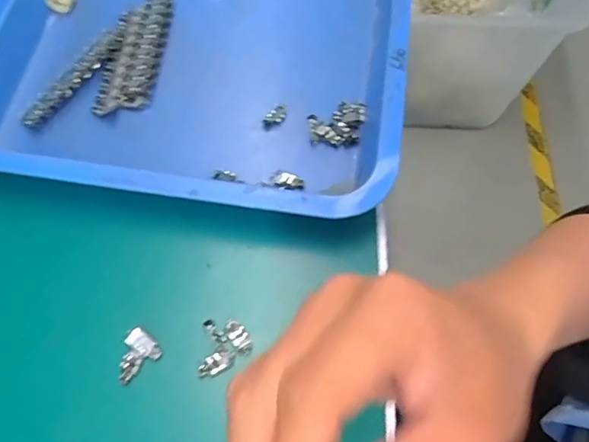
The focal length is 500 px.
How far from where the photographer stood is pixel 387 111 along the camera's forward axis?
387 millimetres

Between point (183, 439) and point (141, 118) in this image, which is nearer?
point (183, 439)

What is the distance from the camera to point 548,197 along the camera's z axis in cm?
125.9

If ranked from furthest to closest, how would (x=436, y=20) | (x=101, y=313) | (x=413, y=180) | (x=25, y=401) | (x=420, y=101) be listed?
1. (x=413, y=180)
2. (x=420, y=101)
3. (x=436, y=20)
4. (x=101, y=313)
5. (x=25, y=401)

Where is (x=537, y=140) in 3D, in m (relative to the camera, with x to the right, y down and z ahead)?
(0.639, -0.211, 1.322)

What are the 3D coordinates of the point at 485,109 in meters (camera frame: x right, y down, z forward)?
(0.481, -0.281, 1.263)

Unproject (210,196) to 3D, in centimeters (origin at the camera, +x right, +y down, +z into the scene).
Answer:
(-5.8, -1.7, 34.7)

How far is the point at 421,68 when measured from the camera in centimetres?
110.6

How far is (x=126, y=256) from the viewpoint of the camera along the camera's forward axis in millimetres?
384

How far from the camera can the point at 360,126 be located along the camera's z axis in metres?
0.41

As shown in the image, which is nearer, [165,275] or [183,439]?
[183,439]

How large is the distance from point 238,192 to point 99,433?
19.0 cm

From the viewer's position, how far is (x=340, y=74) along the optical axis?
1.476 feet

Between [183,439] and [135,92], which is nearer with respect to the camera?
[183,439]

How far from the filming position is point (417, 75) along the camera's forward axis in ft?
3.72

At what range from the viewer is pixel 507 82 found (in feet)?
3.76

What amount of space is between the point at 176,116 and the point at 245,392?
0.30 meters

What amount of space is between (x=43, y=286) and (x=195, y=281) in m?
0.11

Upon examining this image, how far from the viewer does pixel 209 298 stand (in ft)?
1.28

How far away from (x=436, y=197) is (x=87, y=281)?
1158 mm

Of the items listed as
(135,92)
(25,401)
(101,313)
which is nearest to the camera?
(25,401)

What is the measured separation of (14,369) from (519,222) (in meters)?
1.33

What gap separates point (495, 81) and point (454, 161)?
276 mm
